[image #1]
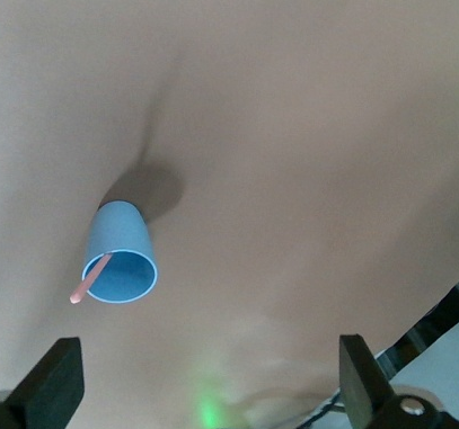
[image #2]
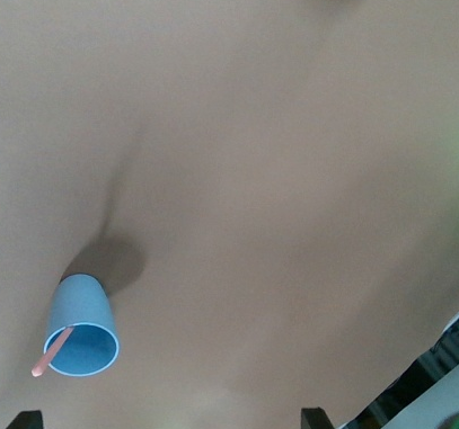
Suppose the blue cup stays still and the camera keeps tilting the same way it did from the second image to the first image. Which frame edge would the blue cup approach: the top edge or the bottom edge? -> The top edge.
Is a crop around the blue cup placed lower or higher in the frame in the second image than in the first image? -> Lower.
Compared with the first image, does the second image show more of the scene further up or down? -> Up.
